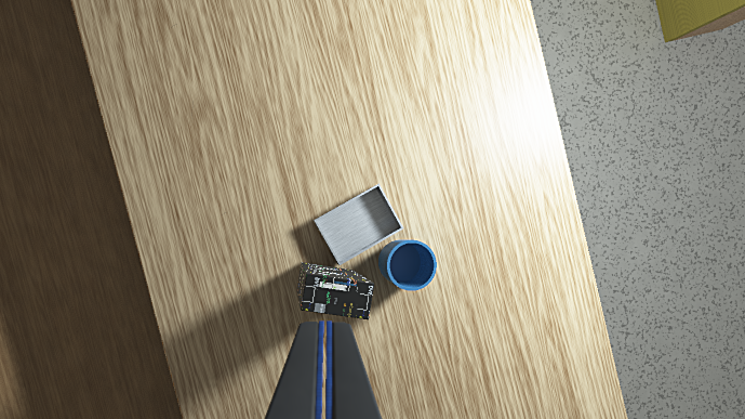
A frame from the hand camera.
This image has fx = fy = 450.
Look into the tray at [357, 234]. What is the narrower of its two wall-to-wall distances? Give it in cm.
6.7
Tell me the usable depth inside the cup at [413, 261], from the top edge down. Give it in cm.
5.4
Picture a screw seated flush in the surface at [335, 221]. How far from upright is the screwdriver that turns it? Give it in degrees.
0
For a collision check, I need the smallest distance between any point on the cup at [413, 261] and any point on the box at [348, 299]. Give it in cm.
3.7
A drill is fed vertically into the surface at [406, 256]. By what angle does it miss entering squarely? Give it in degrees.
0
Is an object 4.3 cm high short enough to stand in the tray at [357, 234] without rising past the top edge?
no
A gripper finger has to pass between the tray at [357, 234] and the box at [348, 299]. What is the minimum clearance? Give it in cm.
0.5
